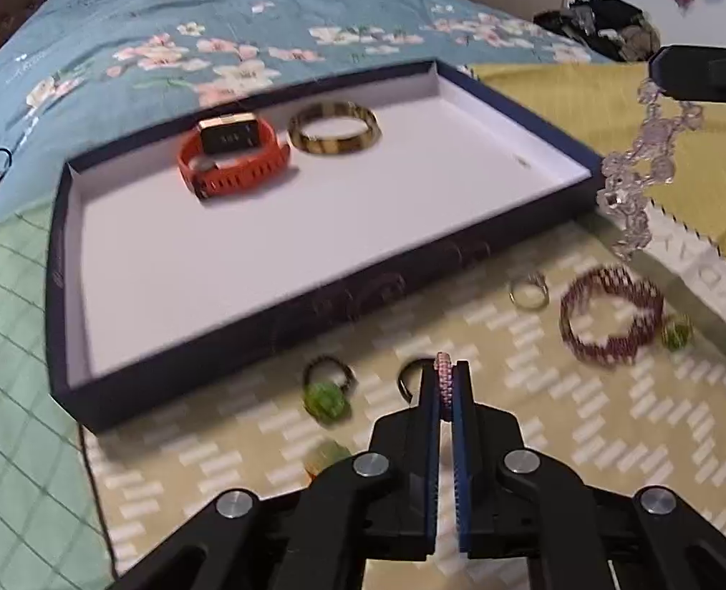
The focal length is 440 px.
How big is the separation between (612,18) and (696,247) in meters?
1.634

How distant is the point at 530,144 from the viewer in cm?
27.3

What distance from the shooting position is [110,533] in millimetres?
127

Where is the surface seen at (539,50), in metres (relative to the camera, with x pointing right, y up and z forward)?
(0.321, 0.467, 0.697)

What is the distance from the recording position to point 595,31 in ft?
4.213

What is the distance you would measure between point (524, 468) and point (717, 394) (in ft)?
0.499

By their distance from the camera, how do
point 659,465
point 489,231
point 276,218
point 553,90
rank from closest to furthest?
point 659,465, point 489,231, point 276,218, point 553,90

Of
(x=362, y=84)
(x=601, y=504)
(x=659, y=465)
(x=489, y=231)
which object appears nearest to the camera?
(x=601, y=504)

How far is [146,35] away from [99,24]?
31.6 centimetres

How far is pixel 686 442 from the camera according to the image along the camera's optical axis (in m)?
0.140

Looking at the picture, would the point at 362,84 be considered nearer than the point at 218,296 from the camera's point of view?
No

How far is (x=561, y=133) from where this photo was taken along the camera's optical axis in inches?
9.65

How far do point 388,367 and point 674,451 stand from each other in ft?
0.409

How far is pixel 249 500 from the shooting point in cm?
7.2

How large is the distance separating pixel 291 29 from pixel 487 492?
3.111 feet

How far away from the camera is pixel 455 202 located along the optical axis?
0.797 ft

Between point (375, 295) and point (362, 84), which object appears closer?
point (375, 295)

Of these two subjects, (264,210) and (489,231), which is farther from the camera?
(264,210)

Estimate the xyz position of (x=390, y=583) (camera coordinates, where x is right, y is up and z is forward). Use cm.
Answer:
(0.5, -9.3, 12.0)

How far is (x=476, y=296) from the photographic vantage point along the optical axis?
199 mm

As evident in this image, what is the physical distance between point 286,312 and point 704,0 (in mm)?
1823

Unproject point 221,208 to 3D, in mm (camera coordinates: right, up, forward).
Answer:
(-83, 48, 243)

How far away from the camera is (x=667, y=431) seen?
0.145 meters
